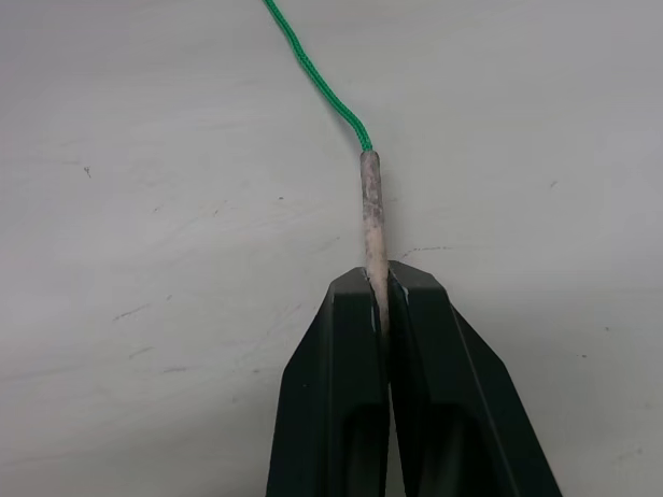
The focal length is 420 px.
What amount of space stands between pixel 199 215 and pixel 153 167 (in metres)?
0.020

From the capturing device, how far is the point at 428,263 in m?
0.103

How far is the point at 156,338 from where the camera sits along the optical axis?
9.7 cm

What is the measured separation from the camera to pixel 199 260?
0.105 metres

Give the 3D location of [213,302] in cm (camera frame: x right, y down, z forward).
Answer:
(-2.8, 1.3, 10.1)

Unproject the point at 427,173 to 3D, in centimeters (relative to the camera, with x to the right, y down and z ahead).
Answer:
(2.6, -2.0, 11.1)

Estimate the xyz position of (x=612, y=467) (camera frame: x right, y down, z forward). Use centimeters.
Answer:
(5.8, 4.5, 8.4)

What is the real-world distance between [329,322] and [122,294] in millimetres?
58

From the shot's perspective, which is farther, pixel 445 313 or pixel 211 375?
pixel 211 375

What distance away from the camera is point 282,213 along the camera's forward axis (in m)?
0.110

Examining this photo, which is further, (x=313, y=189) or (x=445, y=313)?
(x=313, y=189)

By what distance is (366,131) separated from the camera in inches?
4.50

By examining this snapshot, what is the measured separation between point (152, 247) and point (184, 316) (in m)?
0.020

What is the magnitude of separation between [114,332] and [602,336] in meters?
0.114

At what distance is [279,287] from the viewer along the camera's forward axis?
10.3 cm

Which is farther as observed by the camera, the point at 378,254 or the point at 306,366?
the point at 378,254

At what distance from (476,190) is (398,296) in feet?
0.152

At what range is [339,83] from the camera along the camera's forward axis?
121 mm

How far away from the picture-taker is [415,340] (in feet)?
0.221

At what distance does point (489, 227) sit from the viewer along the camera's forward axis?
10.8 centimetres

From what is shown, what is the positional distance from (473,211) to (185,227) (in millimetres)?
74
